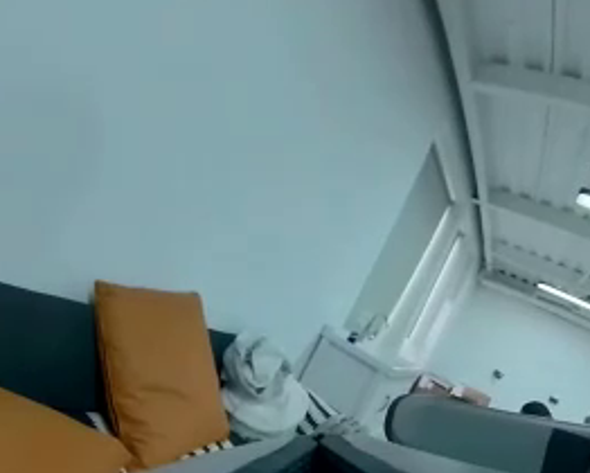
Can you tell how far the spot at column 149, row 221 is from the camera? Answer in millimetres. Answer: 980 millimetres
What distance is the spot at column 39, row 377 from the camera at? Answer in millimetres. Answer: 728 millimetres
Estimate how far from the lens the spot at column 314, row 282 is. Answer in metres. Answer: 1.732 metres
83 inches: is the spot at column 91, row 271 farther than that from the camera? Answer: No
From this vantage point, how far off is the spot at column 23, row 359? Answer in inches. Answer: 27.5 inches
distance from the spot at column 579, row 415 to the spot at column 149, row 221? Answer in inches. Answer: 239.5 inches
